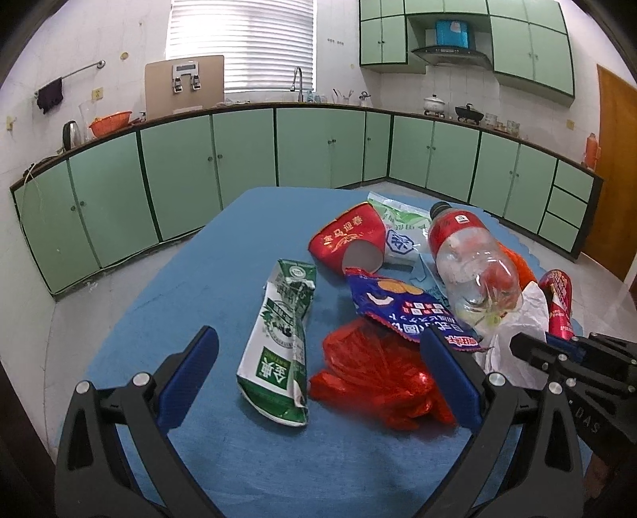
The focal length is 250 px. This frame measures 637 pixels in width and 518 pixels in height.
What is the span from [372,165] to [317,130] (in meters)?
0.797

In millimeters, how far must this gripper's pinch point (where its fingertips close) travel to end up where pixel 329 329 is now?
84

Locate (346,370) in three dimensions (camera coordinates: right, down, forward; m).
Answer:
(0.016, 0.070, 0.146)

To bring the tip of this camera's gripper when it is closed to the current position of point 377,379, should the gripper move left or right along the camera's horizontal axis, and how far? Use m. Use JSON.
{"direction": "right", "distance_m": 0.035}

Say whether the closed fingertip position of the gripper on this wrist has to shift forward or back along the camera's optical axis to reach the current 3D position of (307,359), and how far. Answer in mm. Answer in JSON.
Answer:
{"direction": "forward", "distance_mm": 53}

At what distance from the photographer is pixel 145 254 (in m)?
1.199

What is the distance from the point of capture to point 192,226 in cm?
135.4

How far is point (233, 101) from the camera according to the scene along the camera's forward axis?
1347 mm

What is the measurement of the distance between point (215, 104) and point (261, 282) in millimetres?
1574

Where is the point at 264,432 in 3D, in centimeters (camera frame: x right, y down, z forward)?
(-3.7, 11.3, 13.0)

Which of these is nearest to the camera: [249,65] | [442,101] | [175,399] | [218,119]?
[175,399]

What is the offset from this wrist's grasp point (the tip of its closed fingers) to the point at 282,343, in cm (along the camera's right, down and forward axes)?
(-2.8, 2.5, 4.0)

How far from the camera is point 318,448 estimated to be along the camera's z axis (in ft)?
0.400

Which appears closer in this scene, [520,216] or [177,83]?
[177,83]

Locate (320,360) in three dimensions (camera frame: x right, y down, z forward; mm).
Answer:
(0, 78, 183)

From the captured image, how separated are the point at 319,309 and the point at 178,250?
137.2 centimetres

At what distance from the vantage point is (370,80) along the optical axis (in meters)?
2.352

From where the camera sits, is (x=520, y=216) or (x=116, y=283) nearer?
(x=116, y=283)

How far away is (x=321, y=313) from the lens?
0.748ft

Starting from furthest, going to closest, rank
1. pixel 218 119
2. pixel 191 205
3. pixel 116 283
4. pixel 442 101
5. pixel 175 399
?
pixel 442 101 → pixel 191 205 → pixel 218 119 → pixel 116 283 → pixel 175 399

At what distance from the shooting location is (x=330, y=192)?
0.511 metres

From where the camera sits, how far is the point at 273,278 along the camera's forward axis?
0.219 m

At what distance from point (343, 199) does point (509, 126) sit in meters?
2.056

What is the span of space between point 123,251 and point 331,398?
1.497 meters

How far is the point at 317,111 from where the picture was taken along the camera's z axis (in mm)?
1559

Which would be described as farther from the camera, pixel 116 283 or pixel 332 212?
pixel 116 283

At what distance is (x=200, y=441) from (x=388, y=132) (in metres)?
2.629
